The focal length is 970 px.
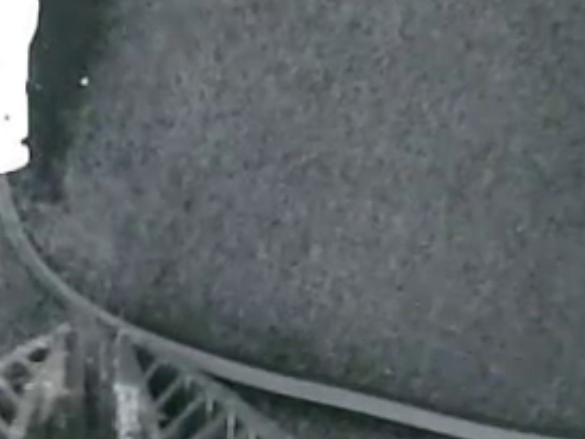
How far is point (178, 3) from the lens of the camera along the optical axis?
13.9 cm

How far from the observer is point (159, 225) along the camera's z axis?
0.136 metres

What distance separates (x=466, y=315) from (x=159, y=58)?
0.188 ft

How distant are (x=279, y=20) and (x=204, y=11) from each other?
11mm

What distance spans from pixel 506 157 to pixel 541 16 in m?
0.022

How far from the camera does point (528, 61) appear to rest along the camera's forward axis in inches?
5.88

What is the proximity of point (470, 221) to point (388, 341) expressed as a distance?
21 millimetres

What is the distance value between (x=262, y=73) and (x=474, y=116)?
0.104 feet

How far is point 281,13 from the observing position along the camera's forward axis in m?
0.142

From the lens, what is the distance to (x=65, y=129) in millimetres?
134

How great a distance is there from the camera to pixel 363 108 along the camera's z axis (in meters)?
0.143

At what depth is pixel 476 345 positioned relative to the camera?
0.474ft

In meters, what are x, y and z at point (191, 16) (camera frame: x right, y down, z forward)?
(-0.014, -0.029, 0.139)

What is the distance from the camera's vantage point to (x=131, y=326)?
0.438 ft

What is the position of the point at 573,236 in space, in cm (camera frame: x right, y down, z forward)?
(4.0, 0.3, 14.9)

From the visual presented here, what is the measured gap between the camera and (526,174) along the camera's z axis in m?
0.148

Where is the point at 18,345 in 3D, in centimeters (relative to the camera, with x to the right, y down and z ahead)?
(-3.7, 1.7, 12.9)

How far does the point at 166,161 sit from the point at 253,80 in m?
0.017
